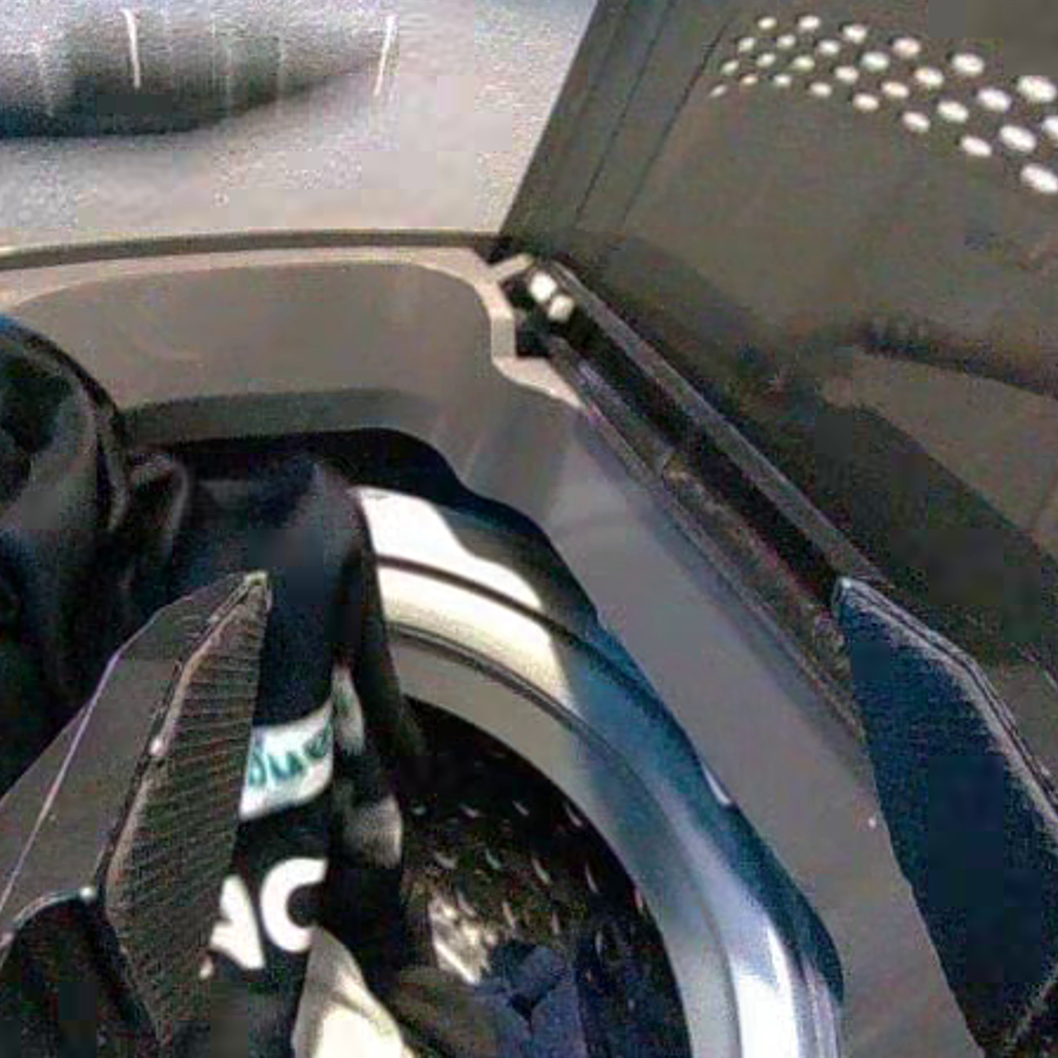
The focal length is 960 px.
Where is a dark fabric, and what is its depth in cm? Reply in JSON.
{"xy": [990, 856], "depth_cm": 8.0}
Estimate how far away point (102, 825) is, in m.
0.073
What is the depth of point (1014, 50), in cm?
27.9
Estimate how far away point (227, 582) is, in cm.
10.7
